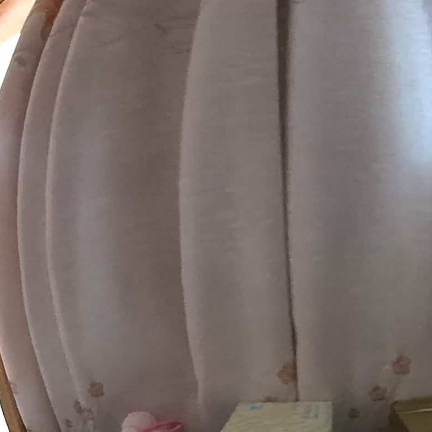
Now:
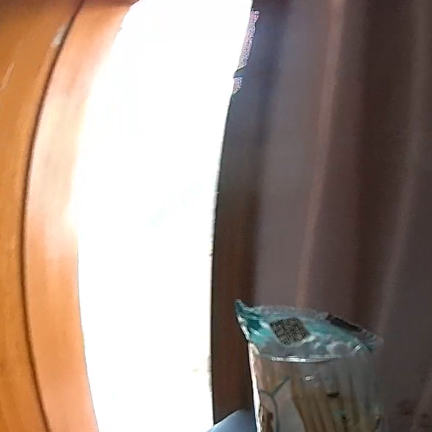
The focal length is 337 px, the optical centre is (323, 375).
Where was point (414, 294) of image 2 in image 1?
[41, 322]
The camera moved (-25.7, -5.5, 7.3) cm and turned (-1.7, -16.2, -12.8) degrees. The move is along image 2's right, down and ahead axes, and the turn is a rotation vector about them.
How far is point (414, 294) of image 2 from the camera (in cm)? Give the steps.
Match in image 1: (41, 322)
Lens distortion: too large to triangulate
Depth by eye ≈ 24.4 cm
